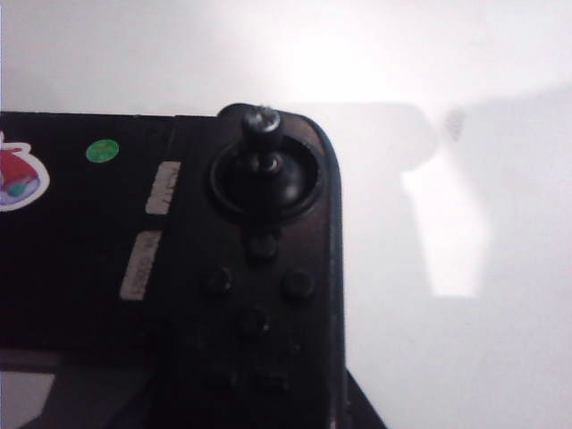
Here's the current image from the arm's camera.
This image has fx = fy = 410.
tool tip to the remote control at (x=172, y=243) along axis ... 16mm.
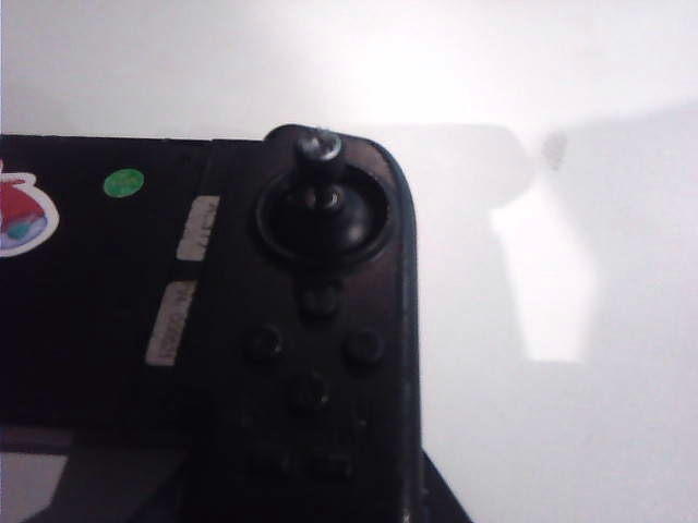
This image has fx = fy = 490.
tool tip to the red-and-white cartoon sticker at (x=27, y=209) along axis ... 47mm.
